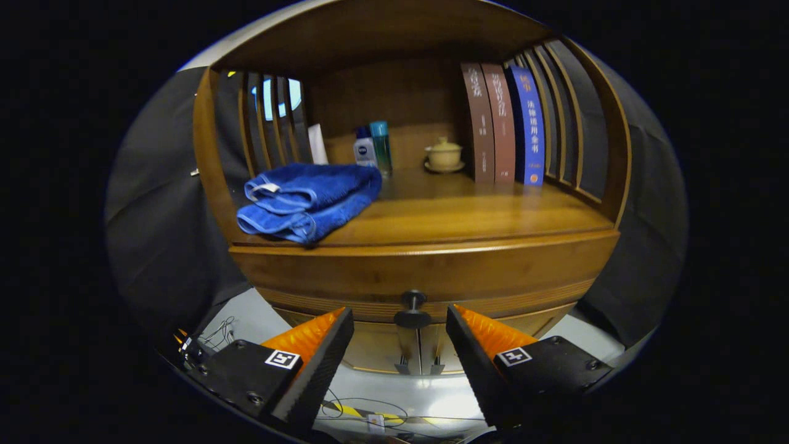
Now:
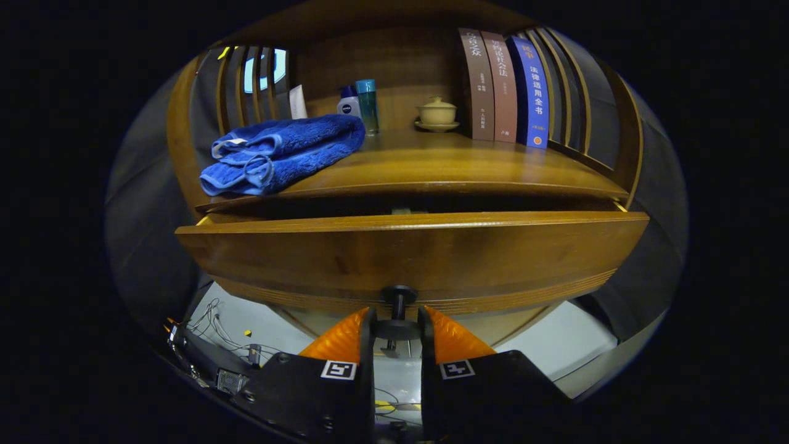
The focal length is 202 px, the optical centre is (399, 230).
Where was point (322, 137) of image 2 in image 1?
[347, 191]
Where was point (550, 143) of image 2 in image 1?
[546, 178]
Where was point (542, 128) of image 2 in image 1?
[538, 165]
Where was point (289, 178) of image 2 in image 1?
[326, 231]
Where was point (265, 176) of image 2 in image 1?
[309, 231]
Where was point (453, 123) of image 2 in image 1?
[459, 165]
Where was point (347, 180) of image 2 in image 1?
[374, 234]
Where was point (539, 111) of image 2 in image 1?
[534, 149]
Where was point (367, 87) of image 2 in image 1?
[380, 131]
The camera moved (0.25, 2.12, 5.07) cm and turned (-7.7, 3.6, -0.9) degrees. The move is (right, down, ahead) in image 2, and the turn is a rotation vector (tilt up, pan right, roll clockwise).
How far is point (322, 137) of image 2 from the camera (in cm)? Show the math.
Same point in image 1: (347, 191)
Lens distortion: too large to triangulate
Depth by eye ≈ 18.0 cm
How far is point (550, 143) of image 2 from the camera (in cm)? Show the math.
Same point in image 1: (546, 178)
Lens distortion: too large to triangulate
Depth by eye ≈ 24.2 cm
